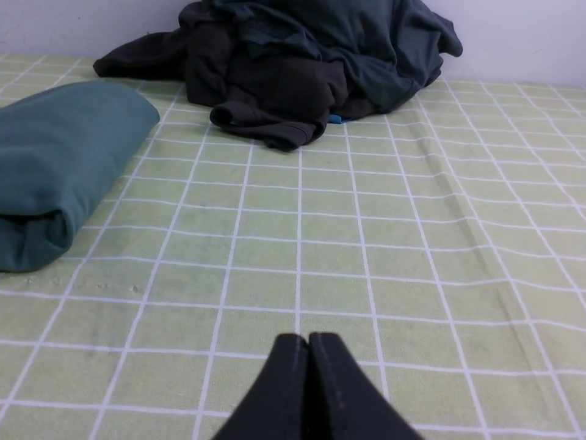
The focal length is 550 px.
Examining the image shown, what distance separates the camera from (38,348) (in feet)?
1.065

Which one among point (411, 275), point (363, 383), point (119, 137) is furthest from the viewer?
point (119, 137)

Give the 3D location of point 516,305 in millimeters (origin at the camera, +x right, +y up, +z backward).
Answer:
(151, -58, -376)

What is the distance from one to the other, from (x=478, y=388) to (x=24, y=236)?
0.300 m

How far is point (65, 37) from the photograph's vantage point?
75.6cm

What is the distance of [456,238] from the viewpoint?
0.442m

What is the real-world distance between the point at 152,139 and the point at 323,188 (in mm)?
194

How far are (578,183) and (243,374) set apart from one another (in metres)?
0.389

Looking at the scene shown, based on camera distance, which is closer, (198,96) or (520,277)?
(520,277)

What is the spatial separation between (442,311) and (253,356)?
0.429ft

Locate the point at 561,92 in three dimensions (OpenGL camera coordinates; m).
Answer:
(0.357, 0.170, -0.747)

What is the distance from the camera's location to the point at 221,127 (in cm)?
58.8

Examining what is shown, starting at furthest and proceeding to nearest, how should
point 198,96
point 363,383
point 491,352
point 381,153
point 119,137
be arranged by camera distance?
point 198,96 > point 381,153 > point 119,137 > point 491,352 > point 363,383

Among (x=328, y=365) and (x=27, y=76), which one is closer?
(x=328, y=365)

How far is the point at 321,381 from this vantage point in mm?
92

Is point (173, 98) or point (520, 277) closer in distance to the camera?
point (520, 277)

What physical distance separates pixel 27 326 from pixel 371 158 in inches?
13.68

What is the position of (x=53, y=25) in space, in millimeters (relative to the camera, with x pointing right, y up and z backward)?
(-319, 259, -746)

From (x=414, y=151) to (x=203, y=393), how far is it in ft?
1.191

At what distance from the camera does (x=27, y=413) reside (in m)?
0.286

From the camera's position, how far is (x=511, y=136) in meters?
0.616

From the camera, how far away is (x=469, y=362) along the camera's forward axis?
1.082 feet

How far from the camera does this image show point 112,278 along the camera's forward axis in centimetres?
38.1
